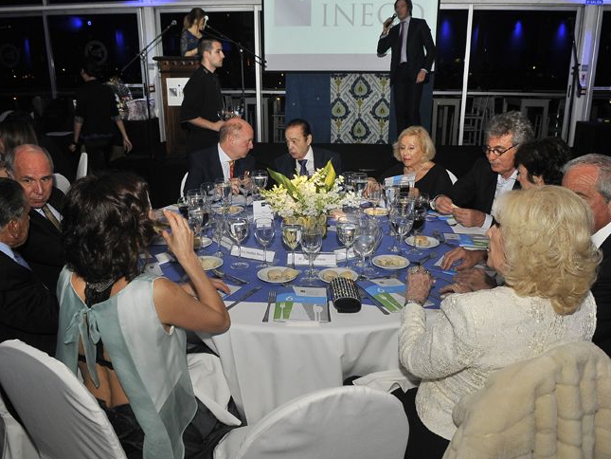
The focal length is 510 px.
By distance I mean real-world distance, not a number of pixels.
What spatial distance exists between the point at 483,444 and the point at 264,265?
1355mm

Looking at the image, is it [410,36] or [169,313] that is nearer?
[169,313]

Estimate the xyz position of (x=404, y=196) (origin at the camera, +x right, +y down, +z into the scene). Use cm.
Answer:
(52, -17, 268)

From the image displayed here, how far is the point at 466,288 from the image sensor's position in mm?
2098

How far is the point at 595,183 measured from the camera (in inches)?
82.2

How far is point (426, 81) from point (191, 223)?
6734 mm

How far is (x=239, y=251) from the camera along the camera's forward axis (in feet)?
8.30

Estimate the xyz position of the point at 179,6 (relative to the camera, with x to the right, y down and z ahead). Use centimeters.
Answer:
(-225, -399, 917)

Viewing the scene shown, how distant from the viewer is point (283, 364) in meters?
1.94

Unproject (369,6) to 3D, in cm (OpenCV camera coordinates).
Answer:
(102, -355, 818)

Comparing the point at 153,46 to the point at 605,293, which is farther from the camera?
the point at 153,46

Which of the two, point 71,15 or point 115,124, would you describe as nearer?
point 115,124

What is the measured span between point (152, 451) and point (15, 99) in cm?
1141

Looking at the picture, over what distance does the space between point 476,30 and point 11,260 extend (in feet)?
29.5

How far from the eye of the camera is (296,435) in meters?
1.16

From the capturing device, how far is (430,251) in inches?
102

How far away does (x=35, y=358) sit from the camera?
131 cm

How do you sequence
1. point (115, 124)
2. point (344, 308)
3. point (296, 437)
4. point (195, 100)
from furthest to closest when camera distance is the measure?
point (115, 124) → point (195, 100) → point (344, 308) → point (296, 437)

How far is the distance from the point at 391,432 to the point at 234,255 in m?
1.46

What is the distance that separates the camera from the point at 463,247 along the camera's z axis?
2.61 meters

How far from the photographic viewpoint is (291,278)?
2.23 meters

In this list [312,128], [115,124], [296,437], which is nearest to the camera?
[296,437]

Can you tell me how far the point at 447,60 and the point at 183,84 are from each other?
16.9ft
